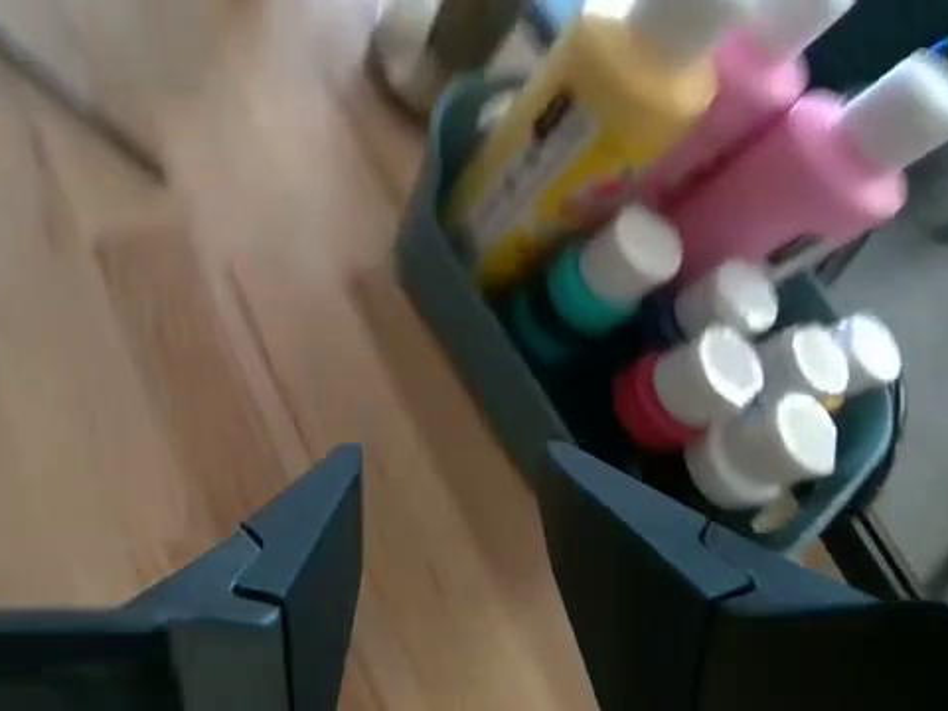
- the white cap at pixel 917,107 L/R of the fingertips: Right.
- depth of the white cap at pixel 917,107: 18.7 cm.
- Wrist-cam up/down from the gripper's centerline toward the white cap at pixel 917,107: Up.
